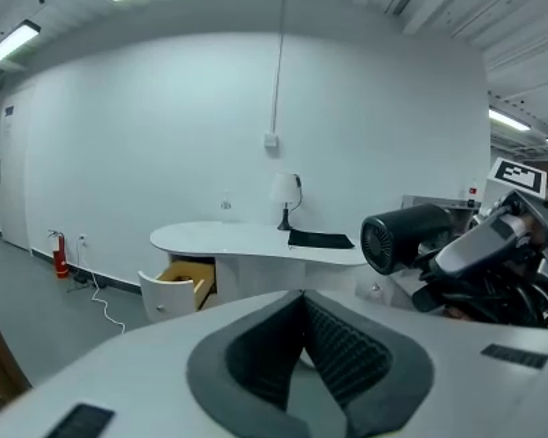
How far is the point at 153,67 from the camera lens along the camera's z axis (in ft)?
4.22

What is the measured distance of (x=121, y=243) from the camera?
1601 millimetres

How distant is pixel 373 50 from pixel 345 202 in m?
1.24

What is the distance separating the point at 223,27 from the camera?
3.878ft

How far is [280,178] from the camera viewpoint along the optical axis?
122.3cm

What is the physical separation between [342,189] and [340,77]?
0.84m

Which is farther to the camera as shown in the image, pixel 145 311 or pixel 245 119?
pixel 145 311

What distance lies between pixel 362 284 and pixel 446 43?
2277 mm

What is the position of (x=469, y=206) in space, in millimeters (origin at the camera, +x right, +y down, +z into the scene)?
(1605, -54, 1230)

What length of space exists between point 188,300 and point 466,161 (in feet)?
7.19

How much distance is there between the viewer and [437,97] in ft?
3.78

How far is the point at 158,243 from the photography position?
3.115ft

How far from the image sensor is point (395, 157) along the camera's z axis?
1.29m

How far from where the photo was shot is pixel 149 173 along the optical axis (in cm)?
145.4

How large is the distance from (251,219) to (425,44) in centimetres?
208.8

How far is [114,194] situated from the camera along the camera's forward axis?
1518 mm

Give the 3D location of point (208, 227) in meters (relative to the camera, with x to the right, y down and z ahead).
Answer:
(-0.425, 0.056, 1.305)

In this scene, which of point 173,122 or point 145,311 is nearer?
point 173,122

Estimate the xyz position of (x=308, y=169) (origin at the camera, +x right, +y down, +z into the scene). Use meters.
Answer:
(0.240, -0.345, 1.361)

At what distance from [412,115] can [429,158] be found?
14.59 inches
